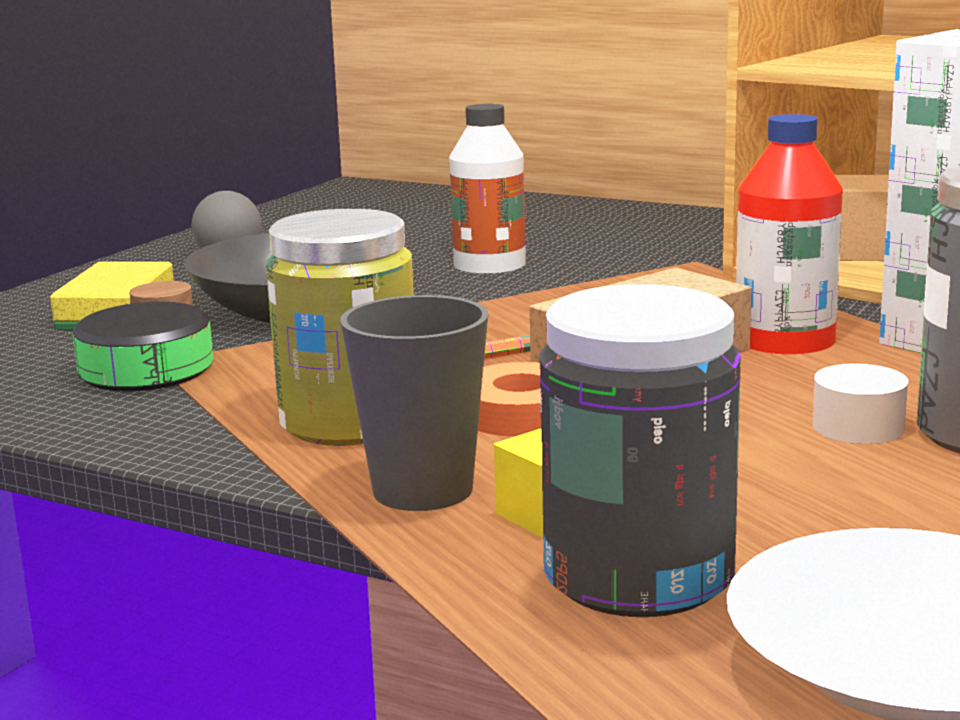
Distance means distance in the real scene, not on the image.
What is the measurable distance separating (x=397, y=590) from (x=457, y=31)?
0.640 meters

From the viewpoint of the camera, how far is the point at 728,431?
0.592 m

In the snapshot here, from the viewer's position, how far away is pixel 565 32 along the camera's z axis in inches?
53.68

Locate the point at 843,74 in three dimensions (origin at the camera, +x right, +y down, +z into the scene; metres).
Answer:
(0.249, -0.195, 0.997)

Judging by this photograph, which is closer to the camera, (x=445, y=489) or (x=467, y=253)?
(x=445, y=489)

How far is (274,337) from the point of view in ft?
2.617

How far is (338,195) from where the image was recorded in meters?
1.430

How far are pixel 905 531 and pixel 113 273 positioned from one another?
2.134ft

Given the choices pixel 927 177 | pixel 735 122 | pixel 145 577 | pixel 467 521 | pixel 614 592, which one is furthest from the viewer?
pixel 145 577

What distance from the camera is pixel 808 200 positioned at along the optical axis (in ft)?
2.922

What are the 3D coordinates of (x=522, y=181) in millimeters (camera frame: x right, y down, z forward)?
(33, -139, 1135)

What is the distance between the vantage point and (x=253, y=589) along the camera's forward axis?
8.492ft

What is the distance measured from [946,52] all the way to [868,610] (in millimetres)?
397

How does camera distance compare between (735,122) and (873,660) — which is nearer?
(873,660)

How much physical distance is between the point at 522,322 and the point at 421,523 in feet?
1.073

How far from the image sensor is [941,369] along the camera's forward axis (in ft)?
2.466

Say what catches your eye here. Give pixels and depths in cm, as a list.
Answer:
- can (143, 346): 88.4 cm
- jar (312, 304): 76.9 cm

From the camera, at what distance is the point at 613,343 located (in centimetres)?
56.8
